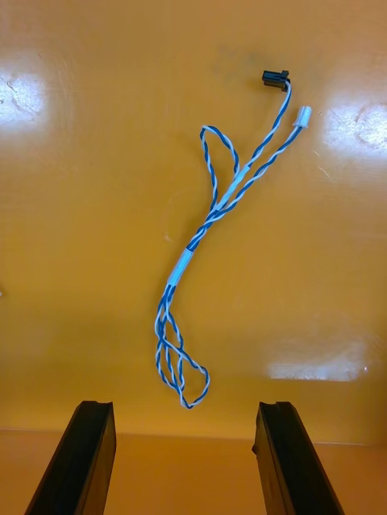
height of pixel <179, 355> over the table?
0 mm
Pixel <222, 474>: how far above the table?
21 mm
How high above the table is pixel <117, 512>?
41 mm
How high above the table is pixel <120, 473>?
22 mm
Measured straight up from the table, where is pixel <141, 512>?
41 mm
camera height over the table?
151 mm
